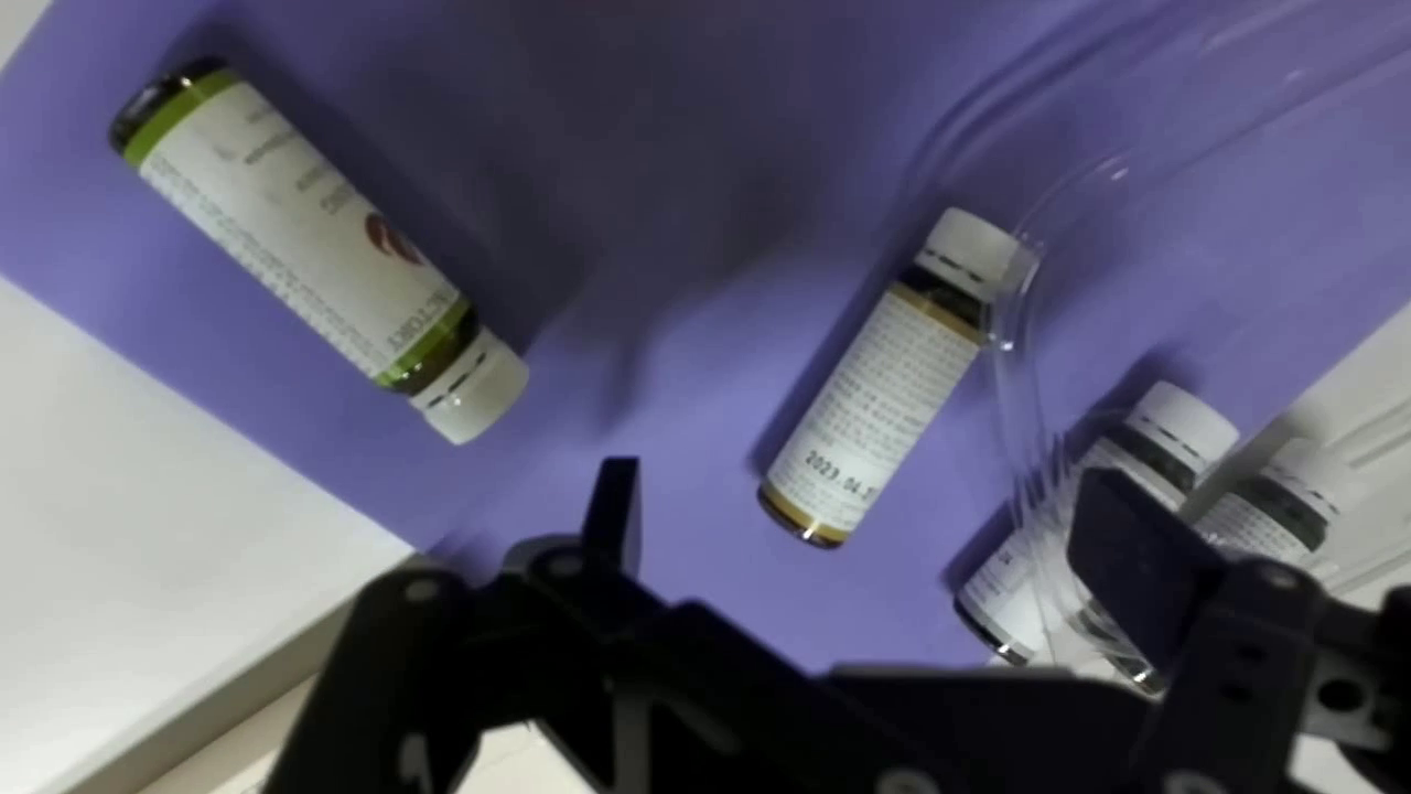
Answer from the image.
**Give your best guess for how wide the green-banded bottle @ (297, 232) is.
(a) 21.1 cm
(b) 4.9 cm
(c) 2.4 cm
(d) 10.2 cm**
(c)

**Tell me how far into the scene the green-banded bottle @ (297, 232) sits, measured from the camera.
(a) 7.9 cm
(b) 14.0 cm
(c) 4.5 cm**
(b)

